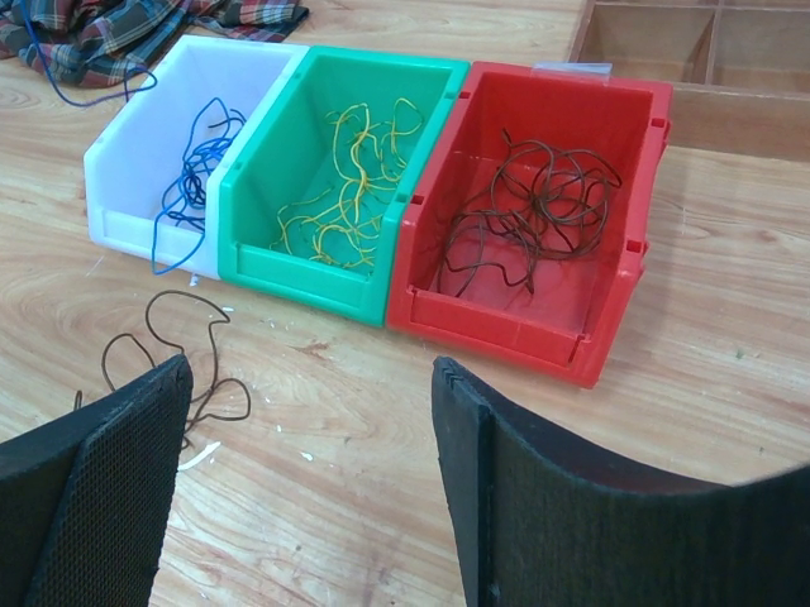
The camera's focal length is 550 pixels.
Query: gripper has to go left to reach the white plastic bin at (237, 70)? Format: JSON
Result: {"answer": true}
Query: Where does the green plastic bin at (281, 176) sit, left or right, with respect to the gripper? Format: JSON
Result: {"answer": "left"}
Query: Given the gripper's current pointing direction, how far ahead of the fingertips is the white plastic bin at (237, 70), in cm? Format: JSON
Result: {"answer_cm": 34.4}
